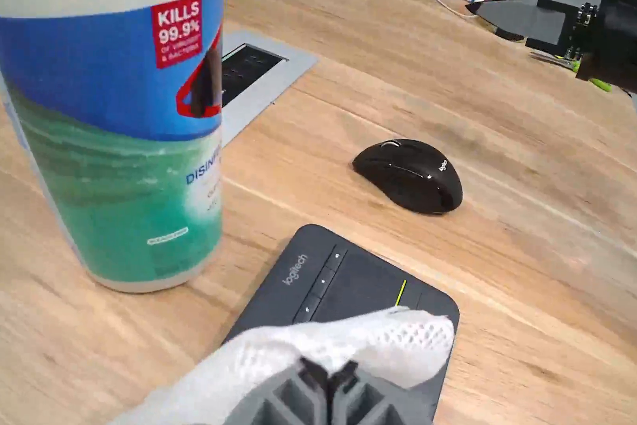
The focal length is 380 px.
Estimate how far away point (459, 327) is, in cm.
29.4
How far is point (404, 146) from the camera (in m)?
0.35
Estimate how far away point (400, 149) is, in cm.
34.9
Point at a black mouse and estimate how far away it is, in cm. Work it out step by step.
Position in the image: (408, 170)
Edge pixels: (376, 144), (455, 208)
Apparent span = √((455 - 376)² + (208 - 144)²) = 102 px
True span ≈ 9.4 cm
Depth = focal length · true span / apparent span = 380 · 9.4 / 102 = 35.0 cm
